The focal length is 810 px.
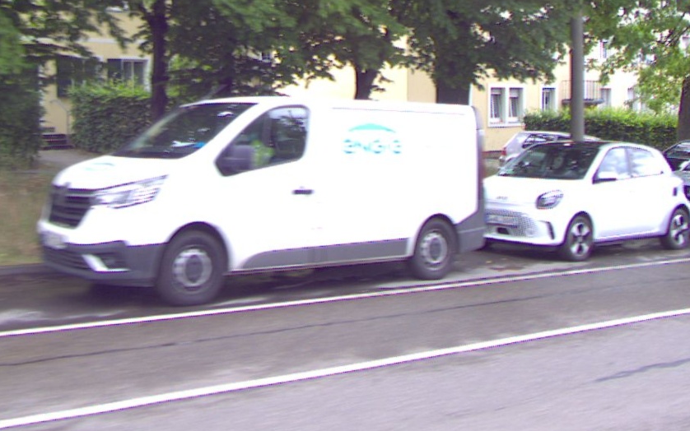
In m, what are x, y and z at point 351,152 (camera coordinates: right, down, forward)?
(0.06, -0.63, 8.50)

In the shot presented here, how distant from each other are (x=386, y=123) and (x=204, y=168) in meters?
2.33

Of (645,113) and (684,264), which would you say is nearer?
(684,264)

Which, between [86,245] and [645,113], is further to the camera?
[645,113]

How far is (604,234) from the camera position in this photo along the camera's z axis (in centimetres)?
1216

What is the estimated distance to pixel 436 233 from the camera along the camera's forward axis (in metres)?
9.48

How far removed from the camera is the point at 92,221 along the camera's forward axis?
6910 millimetres

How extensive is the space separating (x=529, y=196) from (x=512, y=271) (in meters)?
1.76

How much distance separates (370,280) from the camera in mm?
8773

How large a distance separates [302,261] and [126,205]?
2050 millimetres

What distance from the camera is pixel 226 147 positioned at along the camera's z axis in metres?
7.37

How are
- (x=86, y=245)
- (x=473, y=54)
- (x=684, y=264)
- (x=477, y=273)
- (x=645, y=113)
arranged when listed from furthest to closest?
(x=645, y=113)
(x=473, y=54)
(x=684, y=264)
(x=477, y=273)
(x=86, y=245)

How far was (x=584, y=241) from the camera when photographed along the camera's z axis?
11.5m

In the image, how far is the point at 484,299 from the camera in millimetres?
8034

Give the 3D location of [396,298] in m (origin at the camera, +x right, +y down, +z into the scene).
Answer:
(0.46, 0.74, 8.01)

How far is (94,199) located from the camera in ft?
22.9

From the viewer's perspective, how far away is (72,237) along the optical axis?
694 cm

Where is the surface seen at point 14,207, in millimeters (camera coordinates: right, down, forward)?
(-4388, -68, 10300)

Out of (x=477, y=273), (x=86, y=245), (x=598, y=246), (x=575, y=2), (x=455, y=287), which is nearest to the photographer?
(x=86, y=245)

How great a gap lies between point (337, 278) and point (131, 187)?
2.69m

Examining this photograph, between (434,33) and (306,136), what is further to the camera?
(434,33)

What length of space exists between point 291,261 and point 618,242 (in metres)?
6.39

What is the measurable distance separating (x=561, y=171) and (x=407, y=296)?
418 centimetres
